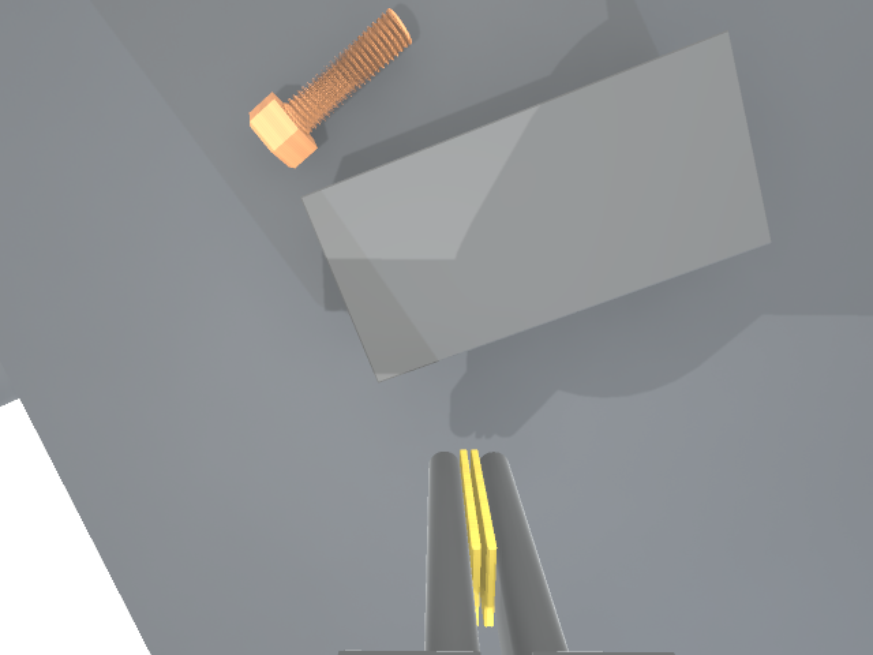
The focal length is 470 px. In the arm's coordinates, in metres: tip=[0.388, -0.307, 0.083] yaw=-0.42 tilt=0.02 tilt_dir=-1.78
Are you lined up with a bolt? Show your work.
Bolt: pixel (302, 113)
Spot straight below the gripper: (462, 435)
Offset right in the image ≈ -0.045 m
Offset up in the image ≈ 0.096 m
Image right, in the arm's axes = (cos(yaw), sin(yaw)) = (cos(-0.42), sin(-0.42)) = (0.913, -0.408)
Image up, in the arm's axes = (-sin(yaw), cos(yaw)) = (0.408, 0.913)
Move = offset right × image right + offset up × image up = -0.045 × (0.913, -0.408) + 0.096 × (0.408, 0.913) = (-0.002, 0.106) m
New position = tip + move = (0.388, -0.307) + (-0.002, 0.106) = (0.386, -0.201) m
Distance to move = √((-0.002)² + 0.106²) = 0.106 m
Lined up (within 0.02 m)? 0.106 ≥ 0.02, so no
